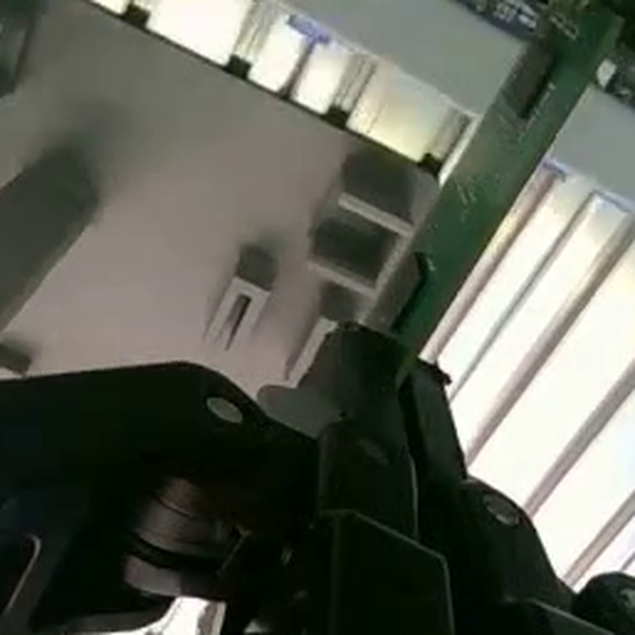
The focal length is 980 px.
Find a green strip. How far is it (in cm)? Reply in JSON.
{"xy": [512, 139], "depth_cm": 16.1}
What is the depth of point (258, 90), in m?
0.350
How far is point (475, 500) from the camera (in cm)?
13.2
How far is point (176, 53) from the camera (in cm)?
34.4
